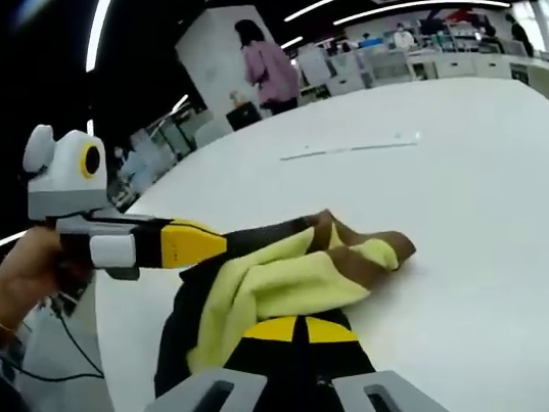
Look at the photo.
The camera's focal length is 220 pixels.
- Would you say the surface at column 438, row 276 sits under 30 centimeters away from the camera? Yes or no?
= Yes
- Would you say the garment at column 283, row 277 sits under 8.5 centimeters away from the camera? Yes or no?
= No
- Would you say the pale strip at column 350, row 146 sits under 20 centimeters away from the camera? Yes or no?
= No
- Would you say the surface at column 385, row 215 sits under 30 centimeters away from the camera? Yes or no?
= Yes
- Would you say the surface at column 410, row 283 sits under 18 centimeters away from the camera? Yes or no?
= Yes
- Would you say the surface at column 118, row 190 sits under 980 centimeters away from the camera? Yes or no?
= Yes
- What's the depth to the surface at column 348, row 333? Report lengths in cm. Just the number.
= 8.0
